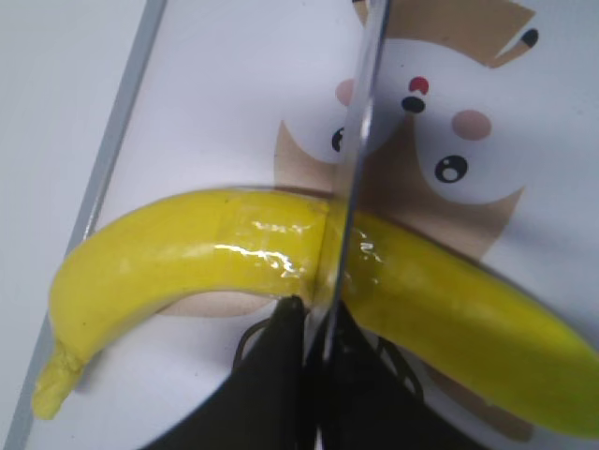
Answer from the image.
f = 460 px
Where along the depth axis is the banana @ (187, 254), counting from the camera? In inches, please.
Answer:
Close to 5.2 in.
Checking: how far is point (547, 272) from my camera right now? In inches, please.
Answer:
Approximately 6.1 in.
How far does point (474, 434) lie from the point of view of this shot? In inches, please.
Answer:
It's 6.0 in away.
